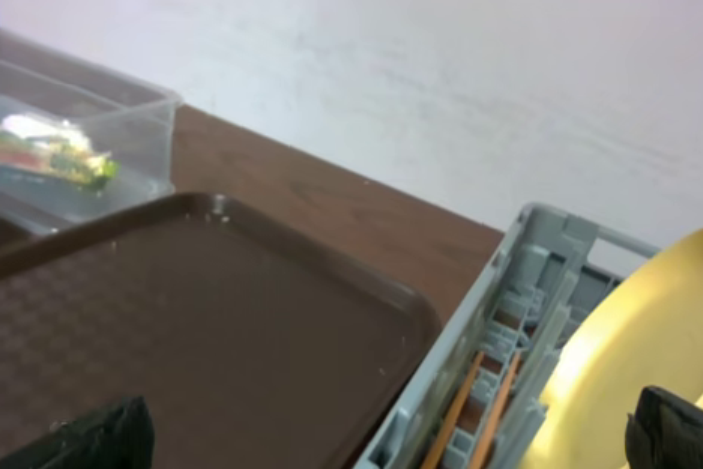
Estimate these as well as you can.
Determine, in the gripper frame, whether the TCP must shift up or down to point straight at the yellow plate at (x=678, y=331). Down.
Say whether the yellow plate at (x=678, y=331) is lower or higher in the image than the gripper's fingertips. Higher.
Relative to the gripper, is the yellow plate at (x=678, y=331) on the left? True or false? False.
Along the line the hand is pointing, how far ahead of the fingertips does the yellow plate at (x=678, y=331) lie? 7 in.
